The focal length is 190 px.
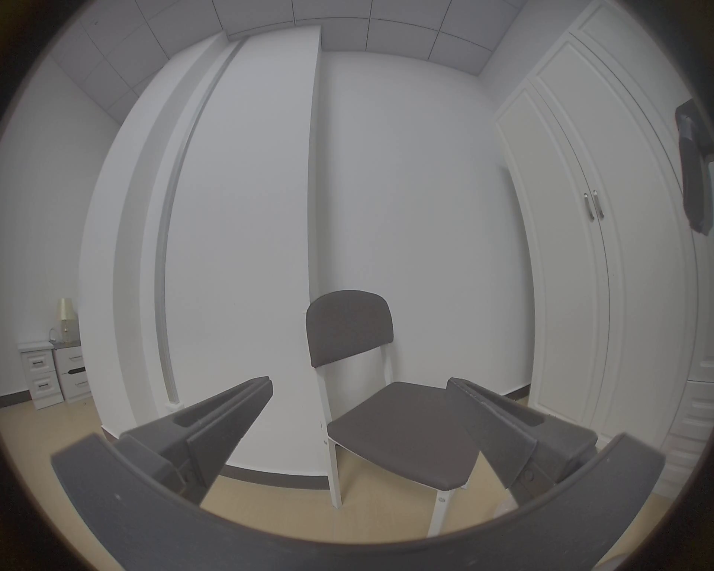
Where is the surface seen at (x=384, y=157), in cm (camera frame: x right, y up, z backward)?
(15.4, 72.2, -94.0)

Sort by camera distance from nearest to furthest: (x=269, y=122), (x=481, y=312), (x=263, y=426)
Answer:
(x=263, y=426) → (x=269, y=122) → (x=481, y=312)

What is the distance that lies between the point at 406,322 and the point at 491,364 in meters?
0.60

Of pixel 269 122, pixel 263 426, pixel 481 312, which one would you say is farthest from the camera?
pixel 481 312

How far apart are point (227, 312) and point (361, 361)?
60.3cm

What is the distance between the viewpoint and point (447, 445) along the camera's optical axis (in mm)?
322

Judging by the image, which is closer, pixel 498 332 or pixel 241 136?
pixel 241 136

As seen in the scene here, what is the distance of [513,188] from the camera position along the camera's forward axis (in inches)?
39.20

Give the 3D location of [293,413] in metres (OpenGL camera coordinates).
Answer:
(-0.217, -0.439, -0.573)

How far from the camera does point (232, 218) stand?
59.5cm

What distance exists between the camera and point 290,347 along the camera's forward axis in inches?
23.17

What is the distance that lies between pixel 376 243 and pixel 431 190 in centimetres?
45.2

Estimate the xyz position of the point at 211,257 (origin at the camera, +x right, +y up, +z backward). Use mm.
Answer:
(-519, 105, -584)

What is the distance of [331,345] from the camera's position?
1.674 feet

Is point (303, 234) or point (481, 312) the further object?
point (481, 312)

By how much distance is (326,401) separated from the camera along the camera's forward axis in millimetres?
494

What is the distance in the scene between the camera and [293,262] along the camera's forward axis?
1.978 feet

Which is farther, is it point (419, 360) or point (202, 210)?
point (419, 360)

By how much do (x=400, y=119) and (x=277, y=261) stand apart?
1.19 m

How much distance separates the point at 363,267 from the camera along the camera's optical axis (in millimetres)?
897

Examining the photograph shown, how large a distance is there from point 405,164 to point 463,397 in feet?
3.82

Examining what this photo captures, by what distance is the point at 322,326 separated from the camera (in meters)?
0.51

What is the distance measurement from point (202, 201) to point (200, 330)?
49.6cm
